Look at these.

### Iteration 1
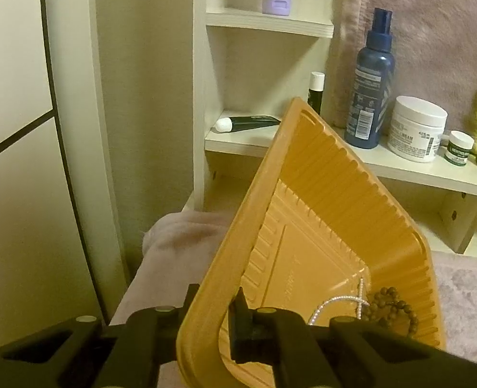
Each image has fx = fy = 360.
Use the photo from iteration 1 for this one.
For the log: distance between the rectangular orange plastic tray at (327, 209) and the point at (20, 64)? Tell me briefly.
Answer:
0.363 metres or so.

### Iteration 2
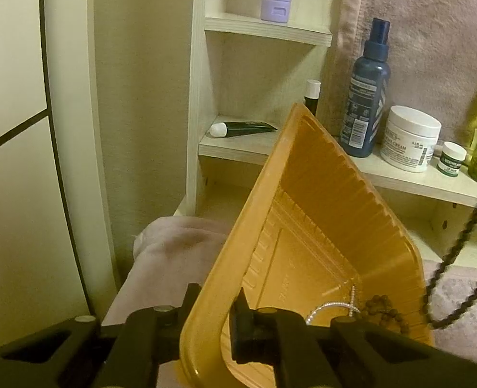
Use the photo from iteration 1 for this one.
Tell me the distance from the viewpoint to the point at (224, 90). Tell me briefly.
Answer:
Roughly 0.419 metres.
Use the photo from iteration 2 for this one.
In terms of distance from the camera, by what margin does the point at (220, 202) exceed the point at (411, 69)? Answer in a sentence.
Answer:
It's 0.082 metres deeper.

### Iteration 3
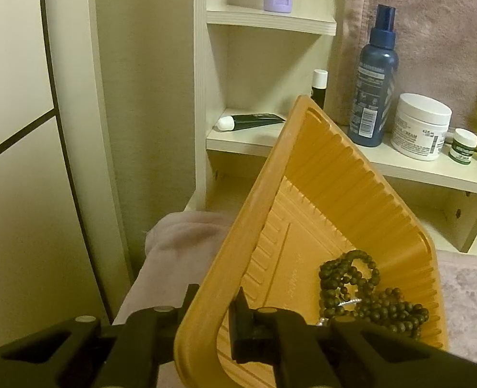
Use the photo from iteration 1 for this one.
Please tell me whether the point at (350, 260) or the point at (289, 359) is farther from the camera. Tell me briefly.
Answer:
The point at (350, 260), I'd say.
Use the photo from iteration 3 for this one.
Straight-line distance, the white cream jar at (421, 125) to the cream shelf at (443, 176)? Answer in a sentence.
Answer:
The distance is about 0.061 metres.
